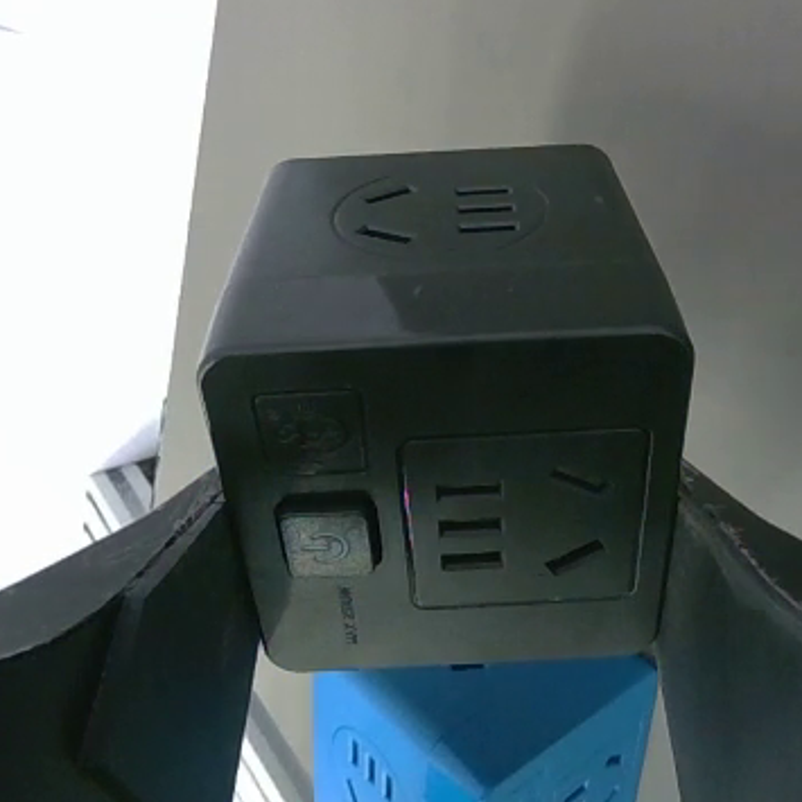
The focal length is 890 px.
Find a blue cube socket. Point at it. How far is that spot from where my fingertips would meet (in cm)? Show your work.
Where the fingertips would meet: pixel (457, 472), depth ≈ 14.9 cm
Blue cube socket: pixel (473, 780), depth ≈ 17.6 cm
Ahead = object depth − fingertip depth = 17.6 − 14.9 = 2.7 cm
Right of the fingertips ≈ 0.3 cm
Down from the fingertips ≈ 6.5 cm
Distance = √(ahead² + right² + down²) = √(2.7² + 0.3² + 6.5²) = 7.0 cm
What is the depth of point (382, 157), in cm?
14.7
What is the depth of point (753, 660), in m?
0.093
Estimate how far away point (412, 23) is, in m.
0.227
